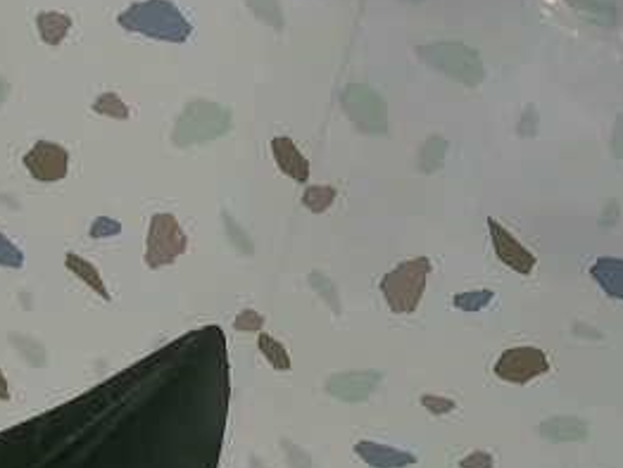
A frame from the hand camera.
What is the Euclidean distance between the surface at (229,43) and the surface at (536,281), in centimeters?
About 9.8 cm.

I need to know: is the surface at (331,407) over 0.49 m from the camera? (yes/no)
No

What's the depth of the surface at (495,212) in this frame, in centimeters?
Looks like 23.4 cm.

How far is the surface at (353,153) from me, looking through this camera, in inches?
Roughly 9.5 in.

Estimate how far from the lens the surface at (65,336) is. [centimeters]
About 31.4 cm.

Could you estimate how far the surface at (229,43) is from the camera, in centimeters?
Looks like 23.7 cm.

